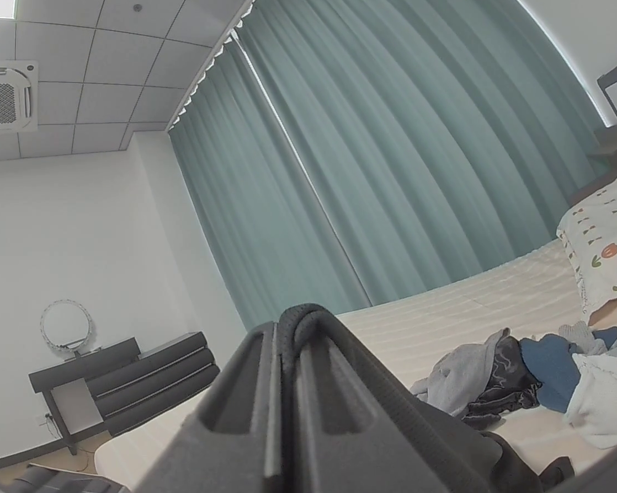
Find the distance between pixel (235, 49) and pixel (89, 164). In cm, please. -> approx 222.4 cm
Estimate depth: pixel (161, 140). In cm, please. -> The camera is 305.6 cm from pixel (161, 140).
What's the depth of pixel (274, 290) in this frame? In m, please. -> Depth: 2.640 m.
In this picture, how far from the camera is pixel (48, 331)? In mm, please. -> Close to 2068 mm.
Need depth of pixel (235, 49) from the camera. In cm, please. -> About 208.9 cm from the camera.
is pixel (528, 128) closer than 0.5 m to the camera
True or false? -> false
